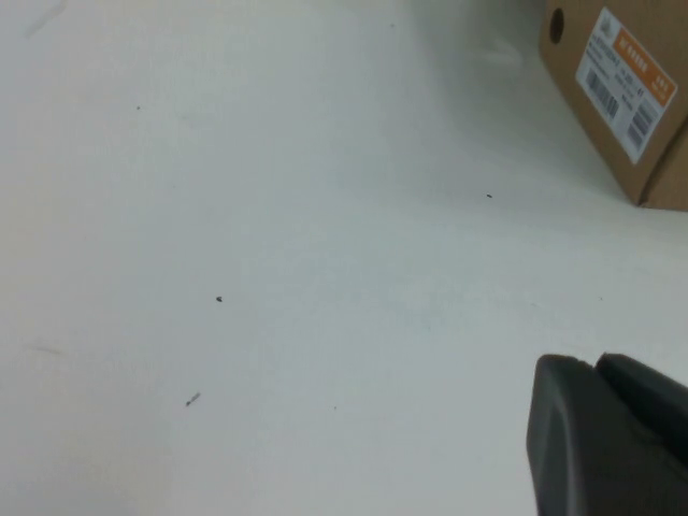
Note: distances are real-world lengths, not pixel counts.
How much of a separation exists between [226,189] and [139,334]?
0.339 ft

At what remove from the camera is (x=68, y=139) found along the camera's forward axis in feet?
1.127

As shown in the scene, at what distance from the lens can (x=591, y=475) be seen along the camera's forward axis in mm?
73

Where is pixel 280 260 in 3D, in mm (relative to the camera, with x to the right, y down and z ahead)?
(-28, -6, 303)

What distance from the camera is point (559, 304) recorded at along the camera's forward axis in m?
0.311

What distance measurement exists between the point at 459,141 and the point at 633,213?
109mm

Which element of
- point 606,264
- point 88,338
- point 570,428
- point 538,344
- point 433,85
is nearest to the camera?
point 570,428

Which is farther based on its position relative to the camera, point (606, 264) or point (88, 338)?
point (606, 264)

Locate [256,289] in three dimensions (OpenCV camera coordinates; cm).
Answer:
(-3.7, 0.7, 28.7)

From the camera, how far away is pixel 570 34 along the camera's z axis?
0.467 m

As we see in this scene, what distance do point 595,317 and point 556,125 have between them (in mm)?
180

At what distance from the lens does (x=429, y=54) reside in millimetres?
491

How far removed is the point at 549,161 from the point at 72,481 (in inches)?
12.59

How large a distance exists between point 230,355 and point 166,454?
48 mm

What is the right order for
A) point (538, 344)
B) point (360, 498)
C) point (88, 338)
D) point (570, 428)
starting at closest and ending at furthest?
point (570, 428), point (360, 498), point (88, 338), point (538, 344)

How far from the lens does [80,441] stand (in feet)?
0.731

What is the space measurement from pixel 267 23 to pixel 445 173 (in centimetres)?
20.3

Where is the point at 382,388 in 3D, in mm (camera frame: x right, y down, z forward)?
(17, 46, 259)

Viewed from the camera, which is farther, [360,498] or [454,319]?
[454,319]

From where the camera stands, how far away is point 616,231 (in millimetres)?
362

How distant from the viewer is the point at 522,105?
1.488 feet

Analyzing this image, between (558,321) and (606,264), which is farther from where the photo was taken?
(606,264)

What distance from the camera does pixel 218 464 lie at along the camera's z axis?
0.737 feet
